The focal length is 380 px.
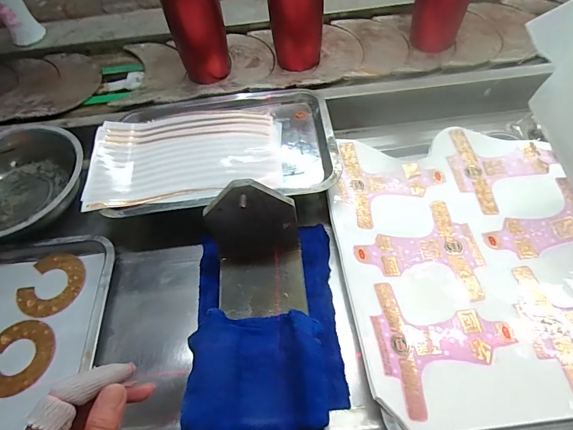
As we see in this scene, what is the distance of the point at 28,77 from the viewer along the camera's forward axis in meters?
0.731

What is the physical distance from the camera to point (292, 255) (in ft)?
1.489

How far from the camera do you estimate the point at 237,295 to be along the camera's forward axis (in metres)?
0.426

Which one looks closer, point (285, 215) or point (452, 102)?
point (285, 215)

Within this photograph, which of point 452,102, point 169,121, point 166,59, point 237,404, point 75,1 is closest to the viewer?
point 237,404

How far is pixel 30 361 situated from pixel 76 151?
0.287m

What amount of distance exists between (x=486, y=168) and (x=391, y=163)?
124 millimetres

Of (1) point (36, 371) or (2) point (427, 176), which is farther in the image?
(2) point (427, 176)

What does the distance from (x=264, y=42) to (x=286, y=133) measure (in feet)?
0.890

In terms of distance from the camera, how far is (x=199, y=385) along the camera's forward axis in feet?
1.121

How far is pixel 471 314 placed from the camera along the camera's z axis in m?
0.394

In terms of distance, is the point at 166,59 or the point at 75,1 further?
the point at 75,1

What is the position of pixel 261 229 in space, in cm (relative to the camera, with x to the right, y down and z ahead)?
(-2.7, 1.8, 42.9)

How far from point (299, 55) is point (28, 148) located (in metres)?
0.449

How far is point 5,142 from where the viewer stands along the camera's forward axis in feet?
1.960

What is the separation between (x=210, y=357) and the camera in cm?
35.5

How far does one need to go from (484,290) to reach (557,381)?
106 mm

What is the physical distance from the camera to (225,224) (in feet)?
1.378

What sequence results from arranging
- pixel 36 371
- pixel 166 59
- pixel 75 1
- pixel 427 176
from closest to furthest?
pixel 36 371 → pixel 427 176 → pixel 166 59 → pixel 75 1

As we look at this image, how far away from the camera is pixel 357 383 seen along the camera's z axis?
373mm

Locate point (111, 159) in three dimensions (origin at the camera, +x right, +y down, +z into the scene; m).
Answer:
(-0.237, -0.073, 0.518)

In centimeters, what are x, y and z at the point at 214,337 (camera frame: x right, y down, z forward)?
(-7.1, 12.3, 36.6)

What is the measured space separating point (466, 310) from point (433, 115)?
366 mm
